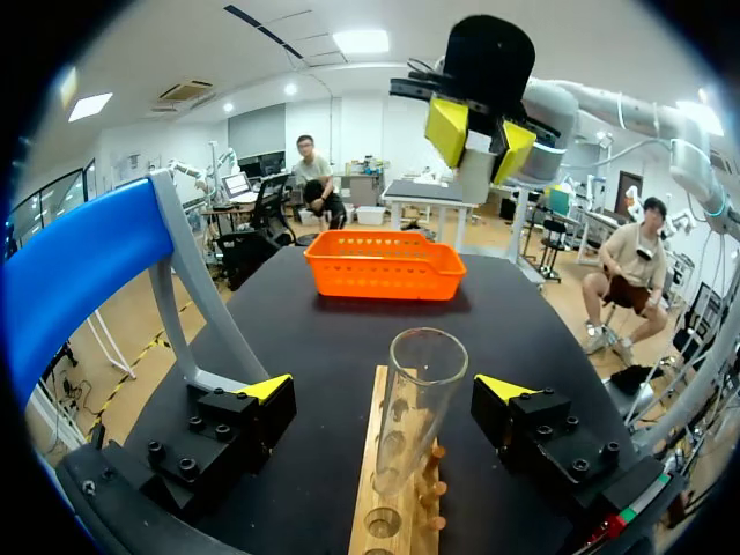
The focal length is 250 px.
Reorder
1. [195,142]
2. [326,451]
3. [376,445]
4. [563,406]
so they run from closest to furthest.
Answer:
[563,406] < [376,445] < [326,451] < [195,142]

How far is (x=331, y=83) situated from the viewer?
10.431 feet

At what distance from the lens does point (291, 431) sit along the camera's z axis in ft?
0.740

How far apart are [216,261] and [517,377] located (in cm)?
281.1

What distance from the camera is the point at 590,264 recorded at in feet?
9.217

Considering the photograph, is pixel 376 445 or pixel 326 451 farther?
pixel 326 451

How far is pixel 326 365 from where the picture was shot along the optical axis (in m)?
0.317

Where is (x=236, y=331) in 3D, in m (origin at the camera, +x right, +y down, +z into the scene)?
(-0.135, 0.039, 0.197)

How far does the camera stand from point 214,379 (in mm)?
254

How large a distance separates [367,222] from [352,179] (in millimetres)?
729

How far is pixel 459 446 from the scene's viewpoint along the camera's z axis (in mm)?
214

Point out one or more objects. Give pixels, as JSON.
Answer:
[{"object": "test tube", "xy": [416, 394]}]

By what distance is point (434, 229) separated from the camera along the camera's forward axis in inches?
130.57

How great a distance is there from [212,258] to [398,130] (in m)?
4.184

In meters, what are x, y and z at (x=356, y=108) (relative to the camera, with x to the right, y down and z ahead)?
(-0.502, -3.652, 3.951)

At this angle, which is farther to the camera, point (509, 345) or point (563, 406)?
point (509, 345)

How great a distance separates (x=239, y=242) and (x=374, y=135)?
4060mm

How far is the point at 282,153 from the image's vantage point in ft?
15.254
